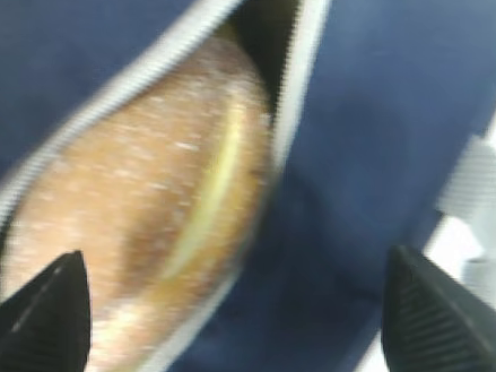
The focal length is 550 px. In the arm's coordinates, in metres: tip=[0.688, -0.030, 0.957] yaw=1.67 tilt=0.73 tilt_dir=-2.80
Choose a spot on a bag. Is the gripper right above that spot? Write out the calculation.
Bag: pixel (379, 69)
Going straight down, the gripper lands at: (258, 294)
Gap right in the image: about 0.036 m
Gap up in the image: about 0.057 m
Image right, in the arm's axes = (cos(yaw), sin(yaw)) = (cos(1.67), sin(1.67)) = (-0.099, 0.995)
Image up, in the arm's axes = (-sin(yaw), cos(yaw)) = (-0.995, -0.099)
Move = gap right * image right + gap up * image up = 0.036 * (-0.099, 0.995) + 0.057 * (-0.995, -0.099) = (-0.060, 0.030) m
Target = tip + move = (0.688, -0.030) + (-0.060, 0.030) = (0.628, 0.000) m
Distance to move = sqrt((-0.060)^2 + 0.030^2) = 0.067 m
Lined up (within 0.02 m)? 0.067 >= 0.02, so no
